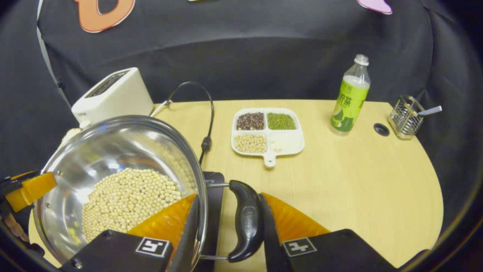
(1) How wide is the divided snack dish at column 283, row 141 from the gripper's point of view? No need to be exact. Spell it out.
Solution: sixteen centimetres
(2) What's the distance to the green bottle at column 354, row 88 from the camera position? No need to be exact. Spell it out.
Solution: twenty-seven centimetres
